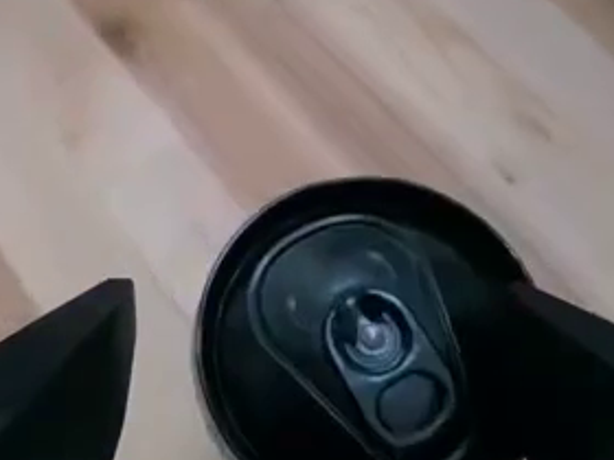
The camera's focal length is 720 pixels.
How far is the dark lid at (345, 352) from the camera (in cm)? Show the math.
Actual size ≈ 4.4 cm
Endpoints: (198, 347), (490, 357)
Size in the image = √((490 − 198)² + (357 − 347)²) = 292 px
Depth = focal length × actual size ÷ size in the image = 720 × 4.4 ÷ 292 = 10.8 cm
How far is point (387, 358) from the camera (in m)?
0.104
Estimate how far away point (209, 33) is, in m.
0.322
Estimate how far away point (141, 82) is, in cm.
31.4
